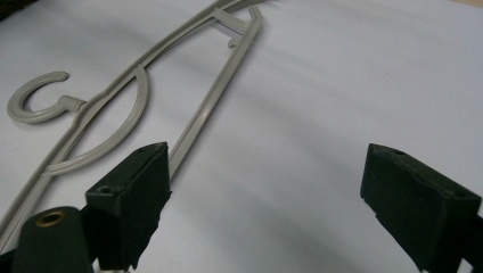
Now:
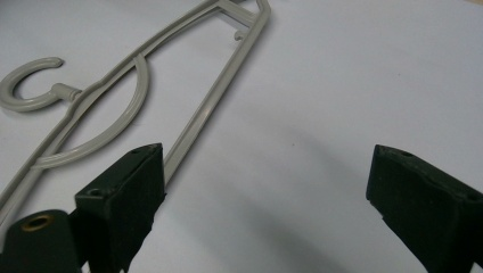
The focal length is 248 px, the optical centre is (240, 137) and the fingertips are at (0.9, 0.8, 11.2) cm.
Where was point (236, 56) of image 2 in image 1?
[230, 62]
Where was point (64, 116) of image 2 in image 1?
[70, 126]
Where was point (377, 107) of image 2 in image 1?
[369, 107]
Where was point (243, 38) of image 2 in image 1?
[236, 45]
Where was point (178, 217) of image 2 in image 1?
[184, 215]
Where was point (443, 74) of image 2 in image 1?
[432, 73]
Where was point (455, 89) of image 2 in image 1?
[444, 87]
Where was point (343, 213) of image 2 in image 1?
[339, 210]
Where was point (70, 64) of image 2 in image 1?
[75, 77]
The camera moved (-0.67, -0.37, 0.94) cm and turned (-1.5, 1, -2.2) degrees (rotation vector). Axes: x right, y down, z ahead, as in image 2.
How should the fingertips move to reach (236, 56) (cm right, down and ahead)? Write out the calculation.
Same point in image 1: (230, 62)
Lens distortion: small
Without the rotation = (230, 62) rotated by (1.5, -1, 2.2) degrees = (229, 54)
Disparity in x = 229 - 236 = -7 px, too small to triangulate
Depth ≈ 21.3 cm
Right of the camera = (x - centre x) · depth / focal length = (236 - 240) · 21.3 / 248 = -0.3 cm
Down from the camera = (y - centre y) · depth / focal length = (56 - 137) · 21.3 / 248 = -7.0 cm
Offset = (right, down, depth) - fingertips = (-0.3, -7.0, 21.3) - (0.9, 0.8, 11.2) = (-1.2, -7.8, 10.1) cm
Would closing now pinch that exact spot? no
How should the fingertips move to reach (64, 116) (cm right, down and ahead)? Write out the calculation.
Same point in image 1: (70, 126)
Lens distortion: small
Without the rotation = (70, 126) rotated by (1.5, -1, 2.2) degrees = (64, 113)
Disparity in y = 113 - 116 = -3 px, too small to triangulate
Depth ≈ 19.3 cm
Right of the camera ≈ -13.9 cm
Down from the camera ≈ -1.6 cm
Offset = (right, down, depth) - fingertips = (-13.9, -1.6, 19.3) - (0.9, 0.8, 11.2) = (-14.8, -2.4, 8.1) cm
Would closing now pinch that exact spot? no
